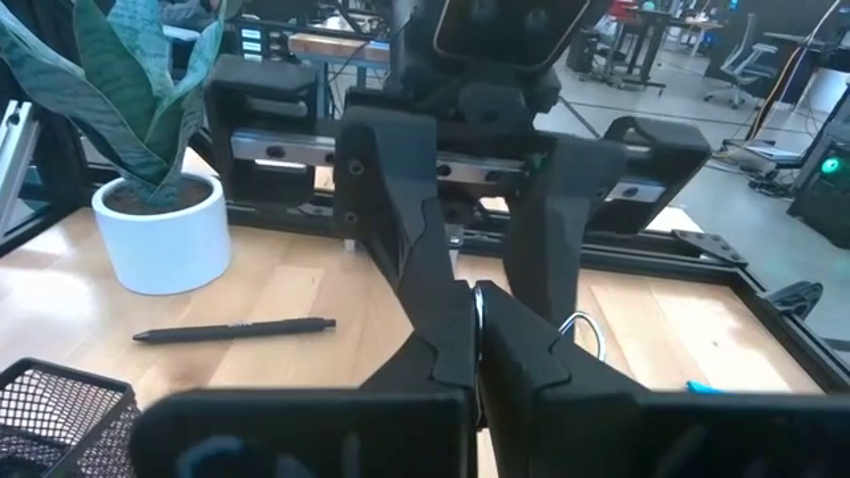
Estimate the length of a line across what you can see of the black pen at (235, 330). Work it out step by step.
Physical span ≈ 14.3 cm
Endpoints: (133, 339), (334, 323)
Apparent span = √((334 - 133)² + (339 - 323)²) = 202 px
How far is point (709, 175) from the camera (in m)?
3.089
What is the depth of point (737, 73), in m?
3.799
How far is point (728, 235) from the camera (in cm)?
234.0
